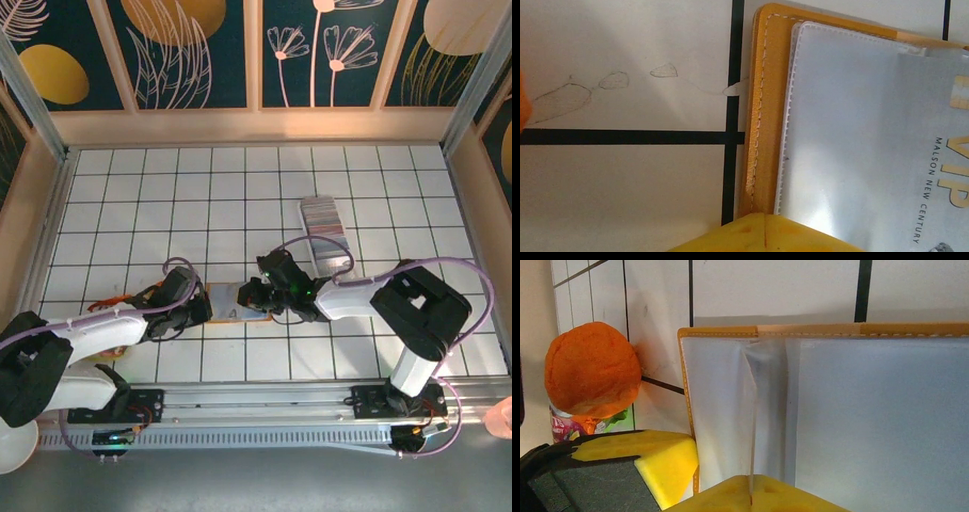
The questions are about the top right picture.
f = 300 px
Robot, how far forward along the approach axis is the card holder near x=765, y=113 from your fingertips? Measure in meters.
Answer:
0.014 m
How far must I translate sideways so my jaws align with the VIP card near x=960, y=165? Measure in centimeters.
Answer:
Right by 7.6 cm
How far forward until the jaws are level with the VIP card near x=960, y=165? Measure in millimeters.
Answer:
24 mm
